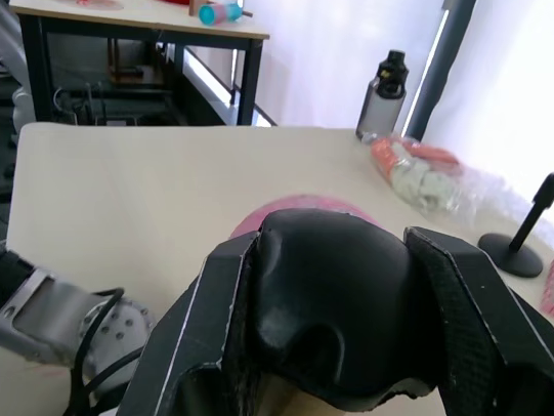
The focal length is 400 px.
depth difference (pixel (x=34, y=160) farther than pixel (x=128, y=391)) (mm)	596
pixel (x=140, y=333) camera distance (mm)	318
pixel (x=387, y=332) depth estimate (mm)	69
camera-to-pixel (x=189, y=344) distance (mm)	61
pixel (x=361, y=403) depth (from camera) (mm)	64
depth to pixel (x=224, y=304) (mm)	66
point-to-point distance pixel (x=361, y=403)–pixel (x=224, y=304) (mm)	28
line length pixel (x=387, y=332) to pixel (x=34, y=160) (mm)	720
